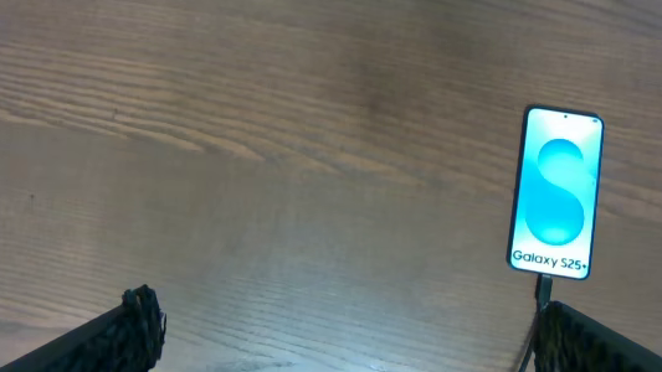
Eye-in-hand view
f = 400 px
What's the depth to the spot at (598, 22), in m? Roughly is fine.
Approx. 0.39m.
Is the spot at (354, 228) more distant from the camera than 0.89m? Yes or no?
No.
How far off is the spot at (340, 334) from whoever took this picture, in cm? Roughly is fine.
Approx. 37cm.
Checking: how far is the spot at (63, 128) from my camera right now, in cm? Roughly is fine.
Approx. 41cm.
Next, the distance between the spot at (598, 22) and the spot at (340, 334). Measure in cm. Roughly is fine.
Approx. 40cm.
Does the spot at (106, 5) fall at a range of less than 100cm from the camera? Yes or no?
Yes.
